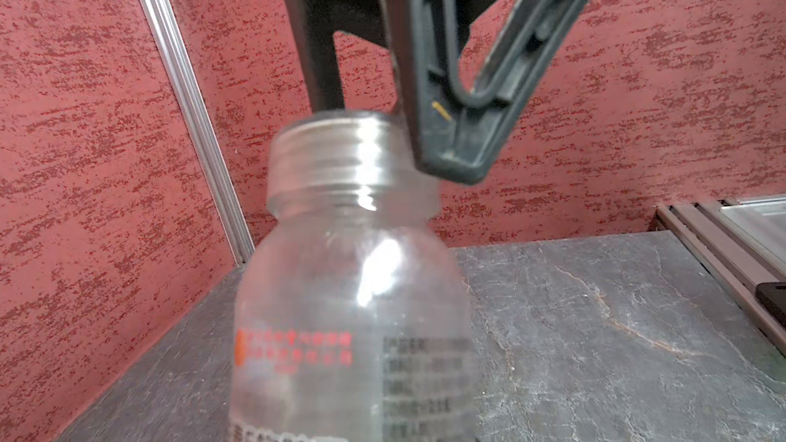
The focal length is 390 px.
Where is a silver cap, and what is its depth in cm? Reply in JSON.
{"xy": [343, 151], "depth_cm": 7.5}
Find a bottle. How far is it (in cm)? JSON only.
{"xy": [351, 437], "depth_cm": 6.0}
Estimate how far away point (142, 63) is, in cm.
64.4
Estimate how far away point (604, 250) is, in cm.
51.4
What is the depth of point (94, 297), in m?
0.536
